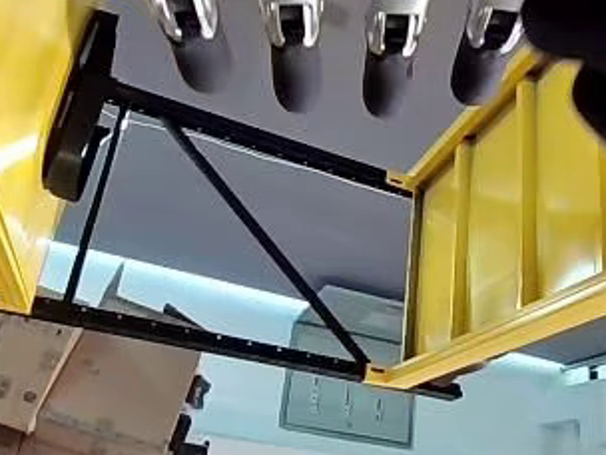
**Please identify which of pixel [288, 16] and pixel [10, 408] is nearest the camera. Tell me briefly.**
Going with pixel [288, 16].

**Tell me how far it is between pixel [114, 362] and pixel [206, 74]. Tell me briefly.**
I'd say 155cm.

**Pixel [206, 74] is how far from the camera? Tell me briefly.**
18cm from the camera.

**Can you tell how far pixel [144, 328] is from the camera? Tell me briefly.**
Depth: 99cm.

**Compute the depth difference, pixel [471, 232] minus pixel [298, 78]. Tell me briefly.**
83cm, approximately.

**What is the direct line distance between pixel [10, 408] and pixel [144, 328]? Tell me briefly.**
Around 65cm.

